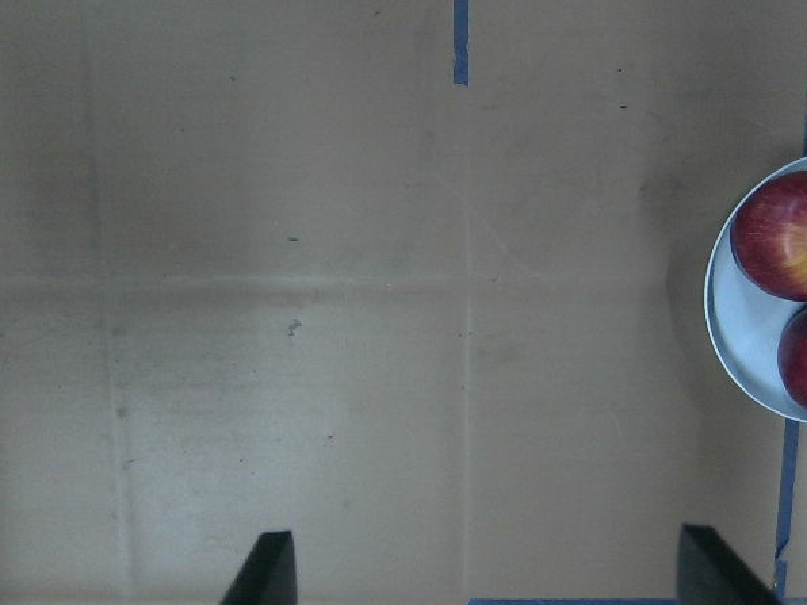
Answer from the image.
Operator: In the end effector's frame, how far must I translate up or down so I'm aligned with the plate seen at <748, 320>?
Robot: Shift 0.03 meters up.
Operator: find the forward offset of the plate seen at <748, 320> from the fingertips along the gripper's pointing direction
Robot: Close to 0.27 meters.
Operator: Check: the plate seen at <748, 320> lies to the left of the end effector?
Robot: no
